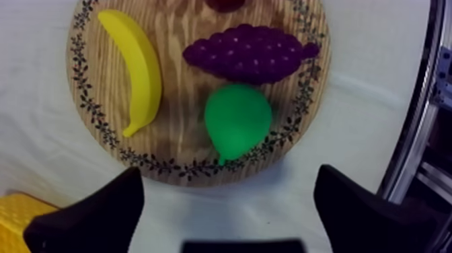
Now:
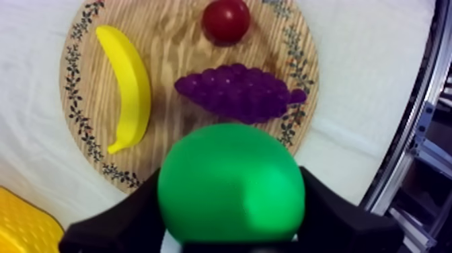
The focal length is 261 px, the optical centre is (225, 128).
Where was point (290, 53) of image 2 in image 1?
[295, 9]
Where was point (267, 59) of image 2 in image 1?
[273, 18]
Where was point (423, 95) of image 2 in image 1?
[437, 42]
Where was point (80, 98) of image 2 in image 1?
[89, 86]
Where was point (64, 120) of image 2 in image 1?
[76, 111]
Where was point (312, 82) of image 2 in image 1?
[323, 35]
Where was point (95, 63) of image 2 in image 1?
[100, 49]
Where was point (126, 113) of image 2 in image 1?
[137, 90]
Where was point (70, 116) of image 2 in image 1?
[82, 105]
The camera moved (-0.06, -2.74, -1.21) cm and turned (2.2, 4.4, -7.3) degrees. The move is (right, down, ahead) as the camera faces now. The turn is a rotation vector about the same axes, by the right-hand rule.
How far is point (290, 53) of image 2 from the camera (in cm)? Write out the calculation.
Same point in image 1: (295, 9)
Lens distortion: too large to triangulate
Estimated depth ≈ 29.5 cm
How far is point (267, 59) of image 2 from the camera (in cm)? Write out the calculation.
Same point in image 1: (273, 18)
Lens distortion: too large to triangulate
Estimated depth ≈ 30.2 cm
